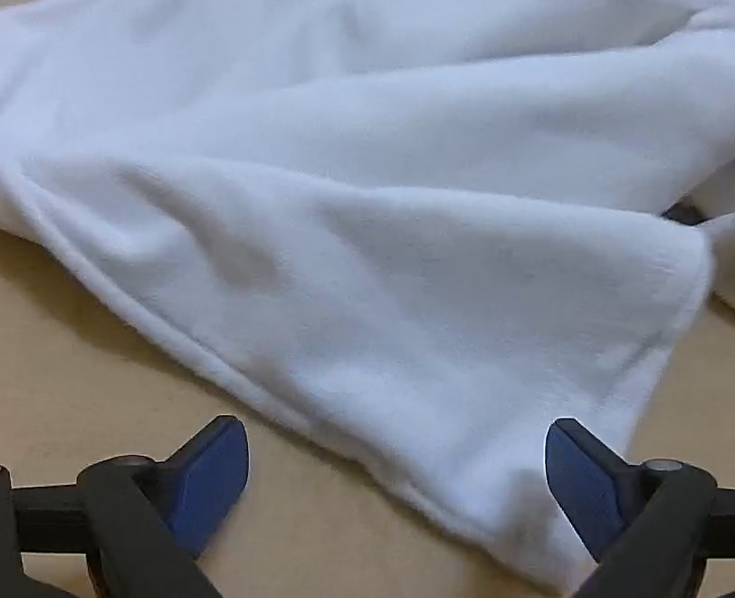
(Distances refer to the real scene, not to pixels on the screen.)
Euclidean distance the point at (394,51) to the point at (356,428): 12 cm
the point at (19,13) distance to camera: 21 cm
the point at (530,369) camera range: 18 cm
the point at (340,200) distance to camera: 17 cm
